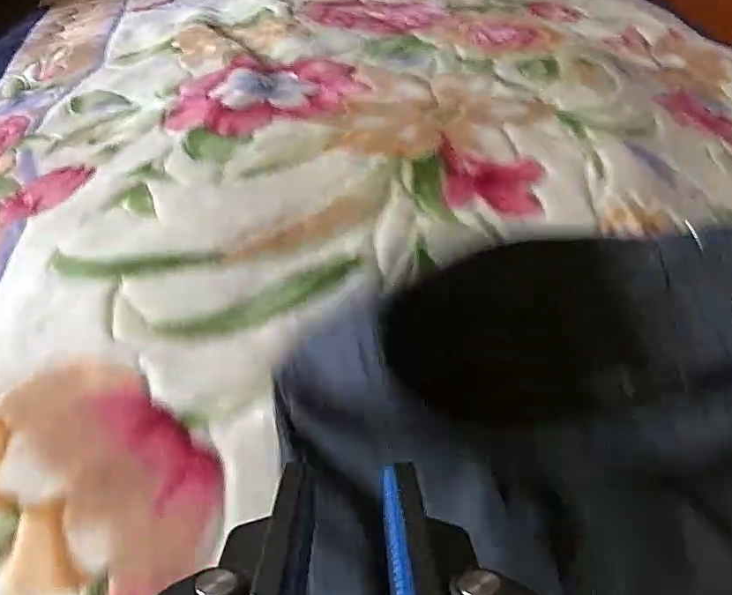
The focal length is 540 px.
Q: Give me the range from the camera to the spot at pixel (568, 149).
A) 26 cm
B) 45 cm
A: B
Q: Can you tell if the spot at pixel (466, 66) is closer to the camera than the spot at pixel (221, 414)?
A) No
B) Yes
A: A
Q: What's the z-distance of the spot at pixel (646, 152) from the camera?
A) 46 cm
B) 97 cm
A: A
